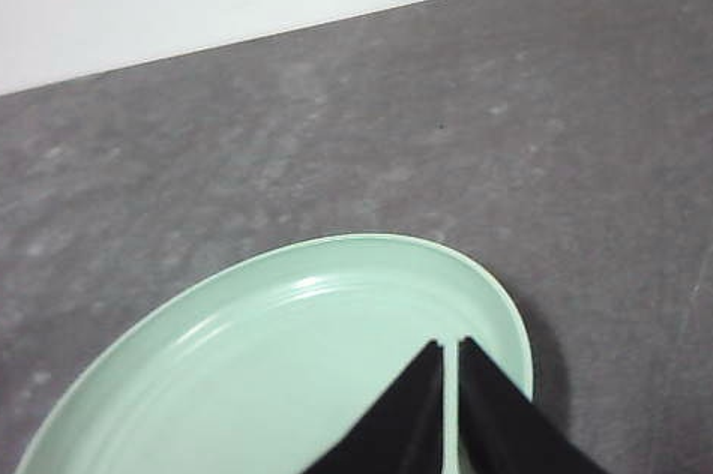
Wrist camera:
What vertical correction in the tool frame aligns the tool tip with the green plate near (239, 411)?
(A) up 11.5 cm
(B) down 11.5 cm
B
